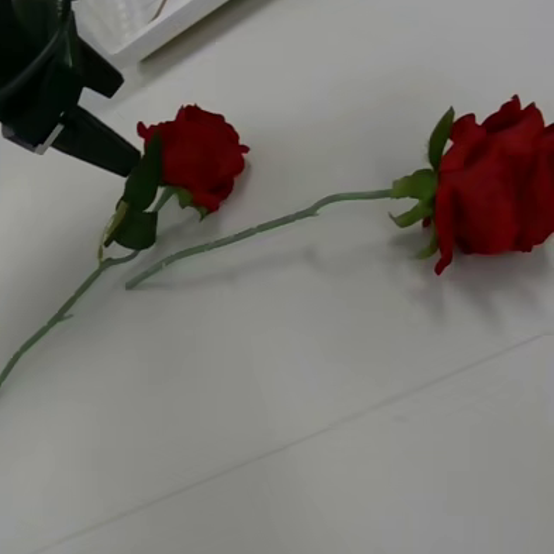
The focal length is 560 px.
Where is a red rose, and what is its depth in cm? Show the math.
Position in the image: (198, 152)
Opposite edges: (159, 124), (233, 179)
Span in the image = √((233 - 159)² + (179 - 124)²) = 92 px
Actual span ≈ 6.8 cm
Distance = focal length · actual span / span in the image = 560 · 6.8 / 92 = 41.4 cm
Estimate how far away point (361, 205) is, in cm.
37.3
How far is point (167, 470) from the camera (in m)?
0.35
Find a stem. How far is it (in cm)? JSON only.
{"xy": [315, 209], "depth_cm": 36.9}
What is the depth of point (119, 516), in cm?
35.4
